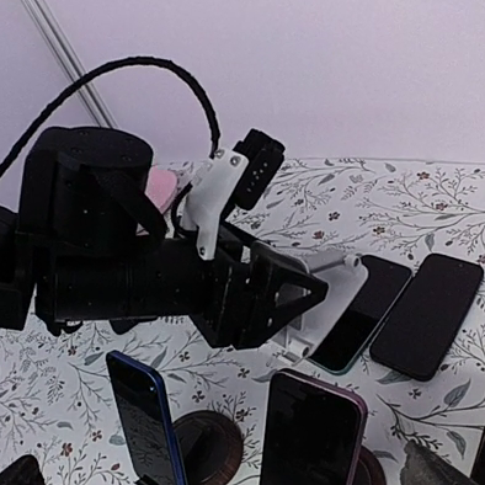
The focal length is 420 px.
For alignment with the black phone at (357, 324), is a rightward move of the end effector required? Yes.
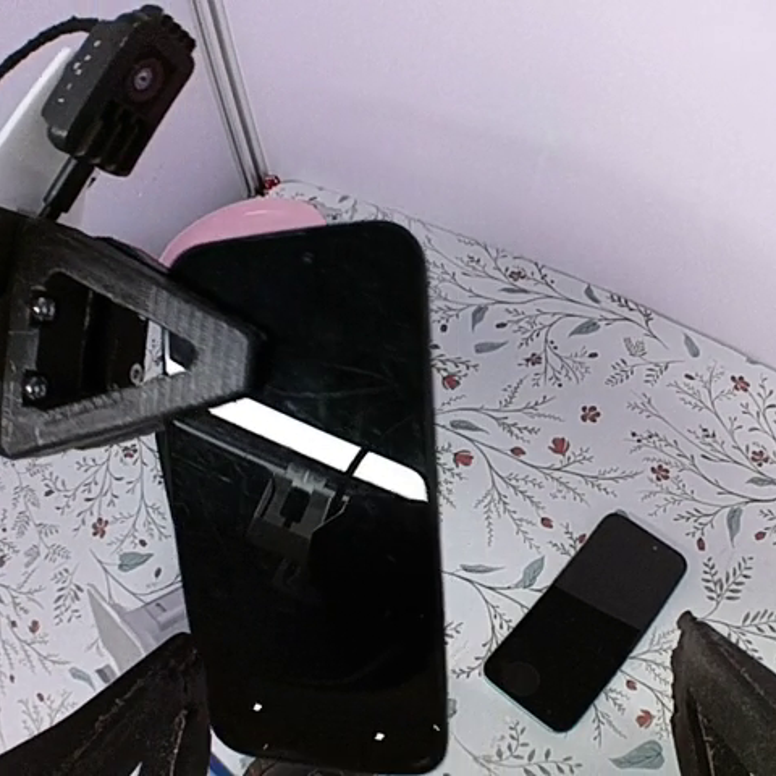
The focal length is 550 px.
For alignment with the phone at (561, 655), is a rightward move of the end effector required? Yes.
